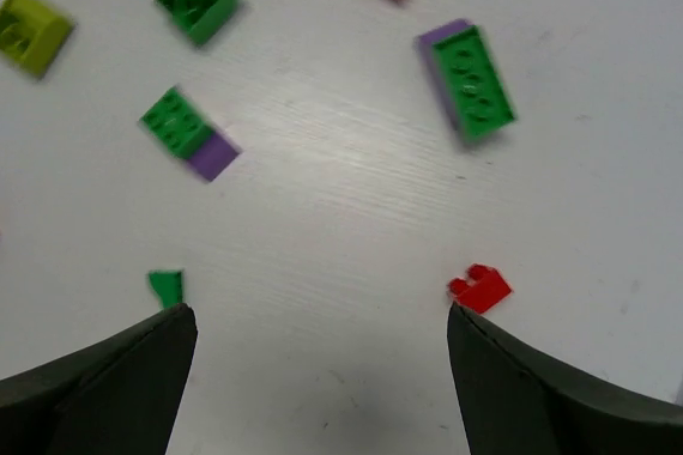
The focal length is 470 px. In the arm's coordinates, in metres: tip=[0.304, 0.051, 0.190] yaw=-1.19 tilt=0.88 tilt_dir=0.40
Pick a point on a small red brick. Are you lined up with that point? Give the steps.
Small red brick: pixel (481, 287)
Where the gripper would land if lowered straight down: (340, 283)
Gap right in the picture ≈ 0.089 m
Gap up in the picture ≈ -0.001 m
Picture right, in the arm's axes = (cos(yaw), sin(yaw)) = (cos(-1.19), sin(-1.19)) = (0.372, -0.928)
Picture up, in the arm's axes = (-sin(yaw), cos(yaw)) = (0.928, 0.372)
Move = gap right × picture right + gap up × picture up = 0.089 × (0.372, -0.928) + (-0.001) × (0.928, 0.372) = (0.032, -0.083) m
New position = tip + move = (0.304, 0.051) + (0.032, -0.083) = (0.336, -0.032) m
Length of the move = √(0.032² + (-0.083)²) = 0.089 m
Lined up (within 0.02 m)? 0.089 ≥ 0.02, so no
